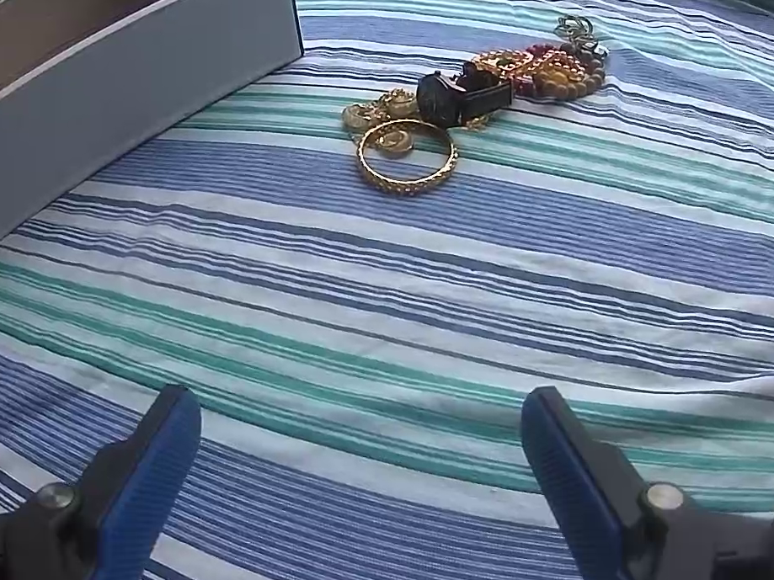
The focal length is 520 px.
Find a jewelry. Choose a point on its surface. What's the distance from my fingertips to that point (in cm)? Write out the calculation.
Where the fingertips would meet: at (363, 389), depth ≈ 12.9 cm
Jewelry: at (382, 181), depth ≈ 32.2 cm
Ahead = object depth - fingertip depth = 32.2 - 12.9 = 19.3 cm
Right of the fingertips ≈ 1.3 cm
Down from the fingertips ≈ -7.7 cm
Distance = √(ahead² + right² + down²) = √(19.3² + 1.3² + (-7.7)²) = 20.8 cm
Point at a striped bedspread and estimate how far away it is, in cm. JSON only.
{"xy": [752, 253], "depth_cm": 26.2}
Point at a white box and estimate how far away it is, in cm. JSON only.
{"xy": [153, 25], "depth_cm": 32.7}
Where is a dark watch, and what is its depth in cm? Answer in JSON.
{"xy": [448, 101], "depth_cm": 33.4}
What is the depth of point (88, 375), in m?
0.254
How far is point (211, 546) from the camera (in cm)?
19.6
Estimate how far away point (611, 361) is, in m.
0.235
